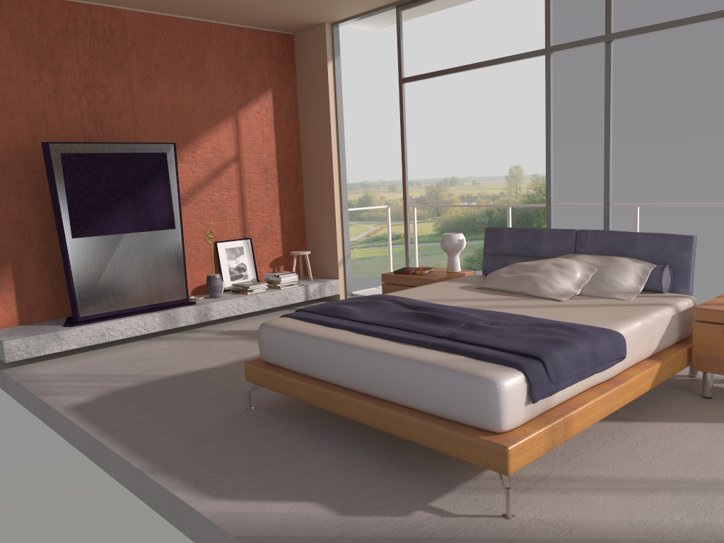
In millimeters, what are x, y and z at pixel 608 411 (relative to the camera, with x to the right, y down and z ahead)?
(1229, 697, 3128)

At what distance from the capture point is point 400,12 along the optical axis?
6.34 metres

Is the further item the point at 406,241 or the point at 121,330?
the point at 406,241

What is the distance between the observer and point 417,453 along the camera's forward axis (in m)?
3.23

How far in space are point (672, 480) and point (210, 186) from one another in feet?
17.5

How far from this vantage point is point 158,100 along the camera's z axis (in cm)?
631

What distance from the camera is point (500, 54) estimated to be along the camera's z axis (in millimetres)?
23673

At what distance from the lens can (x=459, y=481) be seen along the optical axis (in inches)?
115

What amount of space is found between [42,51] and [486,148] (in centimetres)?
2026

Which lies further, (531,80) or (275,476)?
(531,80)

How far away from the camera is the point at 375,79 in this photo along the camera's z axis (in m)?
23.5

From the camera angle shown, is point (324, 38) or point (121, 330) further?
point (324, 38)

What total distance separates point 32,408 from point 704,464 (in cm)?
433

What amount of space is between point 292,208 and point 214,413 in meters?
3.98

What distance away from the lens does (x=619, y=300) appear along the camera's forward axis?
4.01m

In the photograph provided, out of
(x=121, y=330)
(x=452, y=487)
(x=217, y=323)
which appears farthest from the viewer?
(x=217, y=323)

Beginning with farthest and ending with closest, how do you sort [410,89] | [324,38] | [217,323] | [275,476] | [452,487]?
[410,89]
[324,38]
[217,323]
[275,476]
[452,487]

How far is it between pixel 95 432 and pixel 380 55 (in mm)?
21767

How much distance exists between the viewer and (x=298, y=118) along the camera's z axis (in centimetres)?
752

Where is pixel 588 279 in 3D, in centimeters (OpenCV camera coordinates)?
(153, 5, 424)

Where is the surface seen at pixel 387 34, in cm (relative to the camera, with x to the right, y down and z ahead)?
(96, -882, 2332)

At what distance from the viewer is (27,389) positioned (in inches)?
182

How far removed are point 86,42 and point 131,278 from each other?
2.23m
